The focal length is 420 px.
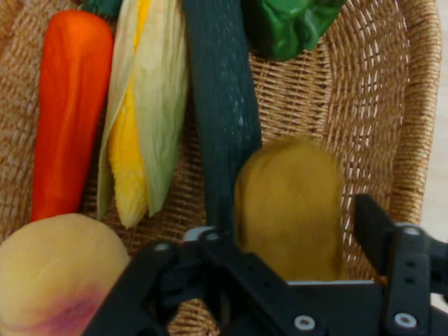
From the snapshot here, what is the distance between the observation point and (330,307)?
10.9cm
